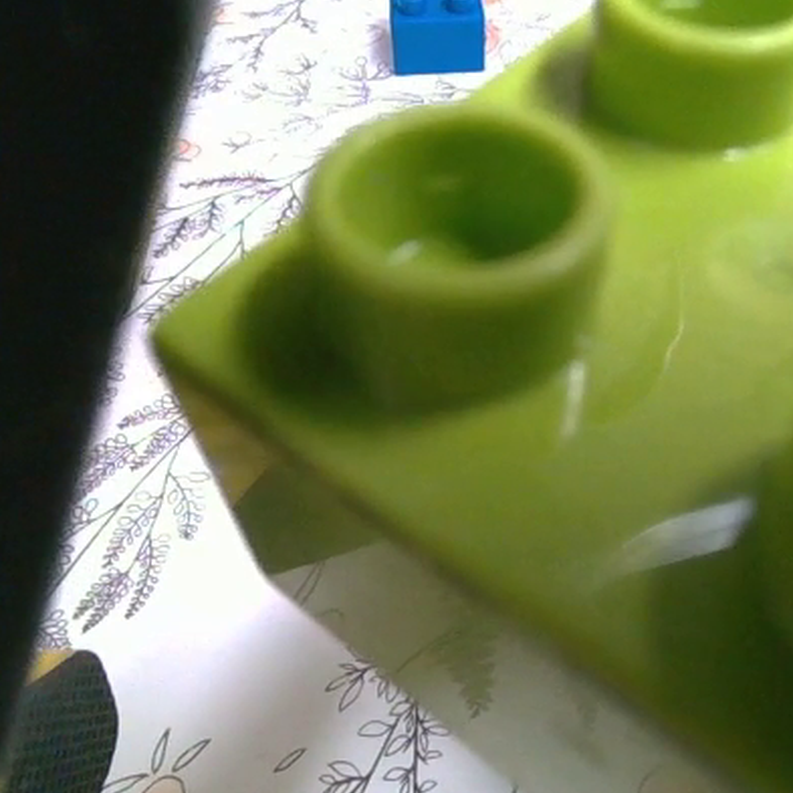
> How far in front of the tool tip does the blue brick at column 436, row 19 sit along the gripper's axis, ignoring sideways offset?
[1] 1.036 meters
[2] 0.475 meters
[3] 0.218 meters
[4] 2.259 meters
[3] 0.218 meters
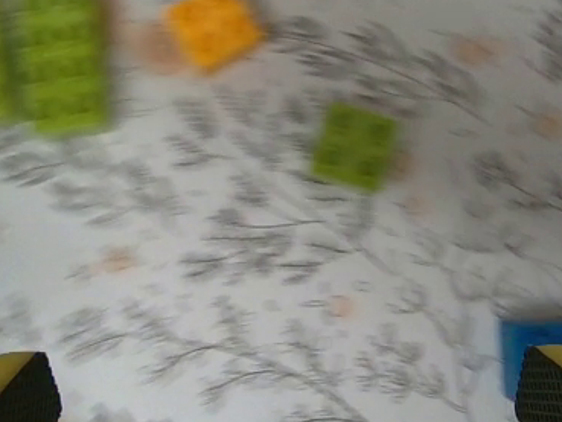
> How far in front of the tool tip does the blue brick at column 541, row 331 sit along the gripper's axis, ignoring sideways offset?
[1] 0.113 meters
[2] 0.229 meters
[1] 0.113 meters
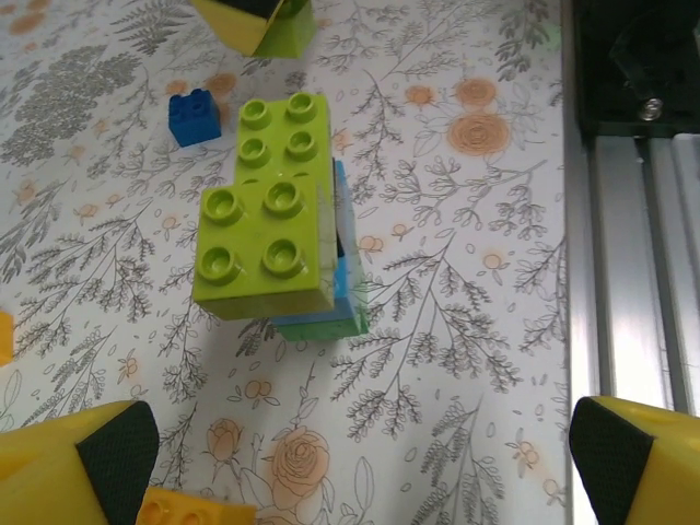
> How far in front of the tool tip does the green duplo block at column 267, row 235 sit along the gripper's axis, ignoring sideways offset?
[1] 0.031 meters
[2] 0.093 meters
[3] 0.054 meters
[1] 0.031 meters
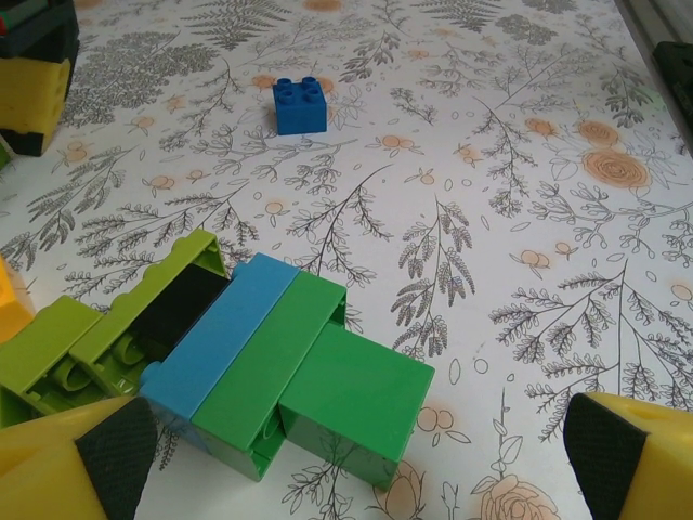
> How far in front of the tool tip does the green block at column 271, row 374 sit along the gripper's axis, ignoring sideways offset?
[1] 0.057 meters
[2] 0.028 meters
[2] 0.028 meters
